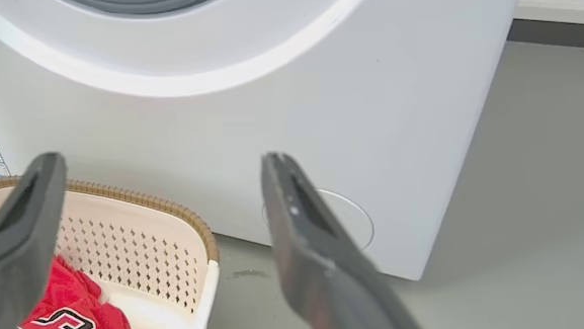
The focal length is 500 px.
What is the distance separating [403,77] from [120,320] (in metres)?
0.344

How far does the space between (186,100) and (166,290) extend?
8.69 inches

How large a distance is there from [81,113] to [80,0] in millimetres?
132

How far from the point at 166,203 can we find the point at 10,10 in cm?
26.3

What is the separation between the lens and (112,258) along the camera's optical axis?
55.2cm

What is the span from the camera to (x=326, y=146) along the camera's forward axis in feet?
1.592

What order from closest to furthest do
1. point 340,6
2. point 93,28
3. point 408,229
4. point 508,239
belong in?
point 340,6 → point 93,28 → point 408,229 → point 508,239

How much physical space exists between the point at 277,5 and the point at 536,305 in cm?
44.0

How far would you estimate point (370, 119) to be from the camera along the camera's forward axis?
454 mm

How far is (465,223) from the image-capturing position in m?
0.707

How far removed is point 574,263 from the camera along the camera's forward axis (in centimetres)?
66.9

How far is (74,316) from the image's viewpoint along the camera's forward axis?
17.54 inches

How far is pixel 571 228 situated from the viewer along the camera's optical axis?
70.7cm

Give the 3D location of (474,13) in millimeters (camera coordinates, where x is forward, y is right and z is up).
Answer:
(376, 119, 103)

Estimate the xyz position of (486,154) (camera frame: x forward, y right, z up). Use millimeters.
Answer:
(800, 264, 16)

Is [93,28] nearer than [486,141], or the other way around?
[93,28]

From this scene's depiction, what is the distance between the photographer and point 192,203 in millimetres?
587

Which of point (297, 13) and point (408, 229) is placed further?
point (408, 229)

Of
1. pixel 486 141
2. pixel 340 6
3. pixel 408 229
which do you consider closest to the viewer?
pixel 340 6

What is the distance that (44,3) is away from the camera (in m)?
0.452

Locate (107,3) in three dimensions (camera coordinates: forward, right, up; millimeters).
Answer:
(441, -171, 153)

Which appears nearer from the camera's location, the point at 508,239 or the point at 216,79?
the point at 216,79

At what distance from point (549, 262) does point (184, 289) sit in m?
0.422
